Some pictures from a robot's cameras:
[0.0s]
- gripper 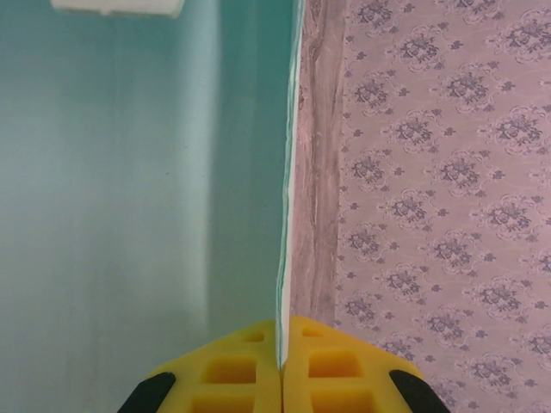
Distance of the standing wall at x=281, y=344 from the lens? That's 0.070 metres.
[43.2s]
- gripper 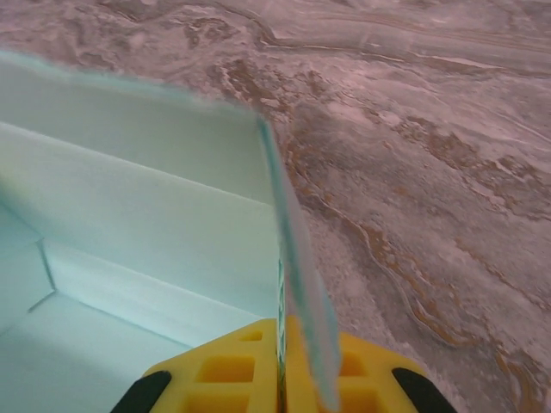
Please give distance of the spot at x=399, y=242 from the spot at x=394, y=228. That's roughly 0.009 metres.
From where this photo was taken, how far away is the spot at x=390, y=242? It's 0.206 metres away.
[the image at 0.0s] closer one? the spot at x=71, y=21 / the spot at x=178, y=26 The spot at x=71, y=21 is nearer the lens.
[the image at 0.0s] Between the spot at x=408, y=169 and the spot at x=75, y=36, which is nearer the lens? Looks like the spot at x=75, y=36.
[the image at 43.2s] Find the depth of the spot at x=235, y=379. I'd say 0.072 metres.
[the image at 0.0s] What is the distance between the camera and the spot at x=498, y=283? It's roughly 0.470 metres from the lens.
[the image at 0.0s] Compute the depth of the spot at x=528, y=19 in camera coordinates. Approximately 0.421 metres.
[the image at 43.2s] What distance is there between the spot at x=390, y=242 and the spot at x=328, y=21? Looks like 0.232 metres.
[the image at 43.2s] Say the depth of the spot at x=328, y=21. 0.321 metres or so.
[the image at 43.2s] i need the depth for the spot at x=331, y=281 I'd estimate 0.196 metres.
